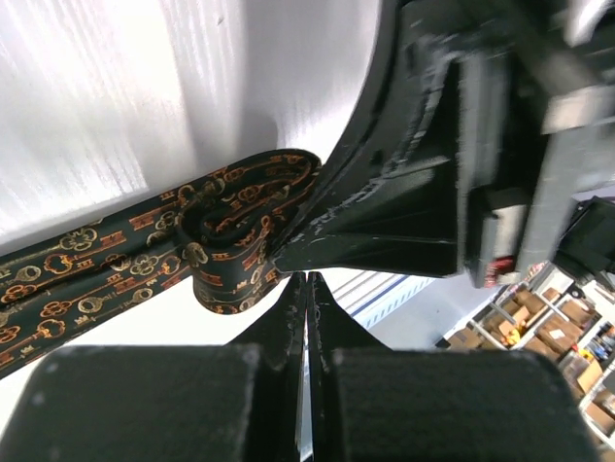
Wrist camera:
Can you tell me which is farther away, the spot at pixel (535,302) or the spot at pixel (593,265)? The spot at pixel (535,302) is the farther one.
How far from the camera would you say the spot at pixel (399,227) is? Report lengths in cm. Estimated at 13.5 centimeters.
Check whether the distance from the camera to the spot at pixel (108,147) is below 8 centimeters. Nope
